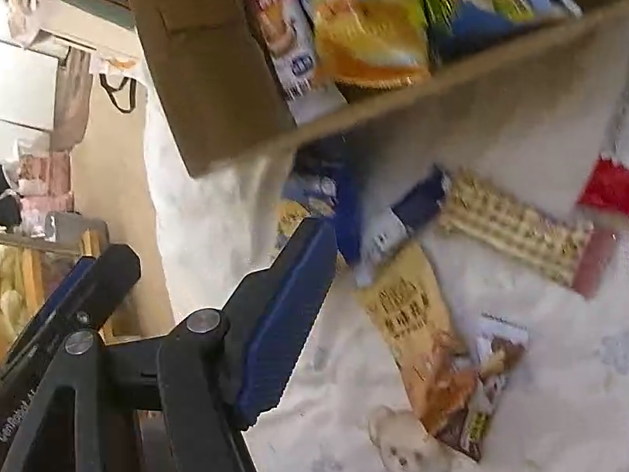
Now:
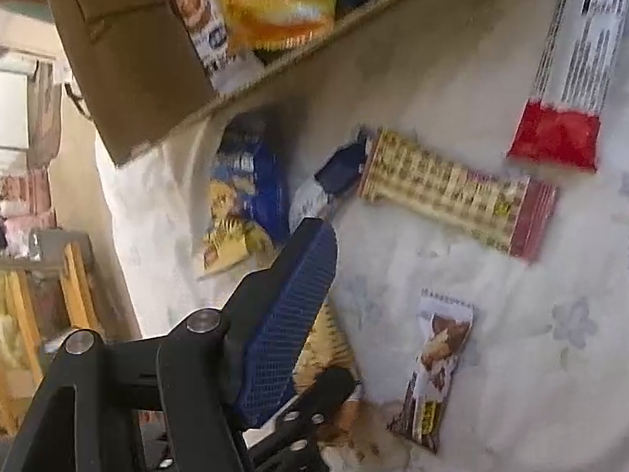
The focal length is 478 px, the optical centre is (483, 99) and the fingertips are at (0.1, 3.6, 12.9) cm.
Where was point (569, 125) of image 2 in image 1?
out of view
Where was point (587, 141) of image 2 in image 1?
out of view
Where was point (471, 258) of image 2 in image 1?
[534, 289]
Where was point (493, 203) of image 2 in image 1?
[561, 243]
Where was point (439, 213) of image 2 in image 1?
[510, 248]
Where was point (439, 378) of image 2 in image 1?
[491, 392]
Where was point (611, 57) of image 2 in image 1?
out of view
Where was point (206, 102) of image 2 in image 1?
[292, 127]
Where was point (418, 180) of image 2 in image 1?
[494, 218]
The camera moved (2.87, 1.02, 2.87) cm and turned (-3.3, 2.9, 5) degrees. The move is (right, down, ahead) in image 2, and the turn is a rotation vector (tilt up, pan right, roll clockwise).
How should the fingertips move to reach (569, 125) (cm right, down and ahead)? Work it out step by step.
In image 1: out of view, so can't triangulate
Estimated depth ≈ 19.3 cm
Right of the camera = (x - centre x) * depth / focal length = (569 - 483) * 19.3 / 478 = 3.5 cm
Down from the camera = (y - centre y) * depth / focal length = (125 - 99) * 19.3 / 478 = 1.0 cm
From the fingertips = (right, down, depth) - fingertips = (3.5, 1.0, 19.3) - (0.1, 3.6, 12.9) = (3.4, -2.6, 6.4) cm
Between the fingers? no
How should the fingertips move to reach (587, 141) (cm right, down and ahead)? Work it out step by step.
In image 1: out of view, so can't triangulate
Estimated depth ≈ 18.9 cm
Right of the camera = (x - centre x) * depth / focal length = (587 - 483) * 18.9 / 478 = 4.1 cm
Down from the camera = (y - centre y) * depth / focal length = (141 - 99) * 18.9 / 478 = 1.7 cm
From the fingertips = (right, down, depth) - fingertips = (4.1, 1.7, 18.9) - (0.1, 3.6, 12.9) = (4.0, -1.9, 6.0) cm
Between the fingers? no
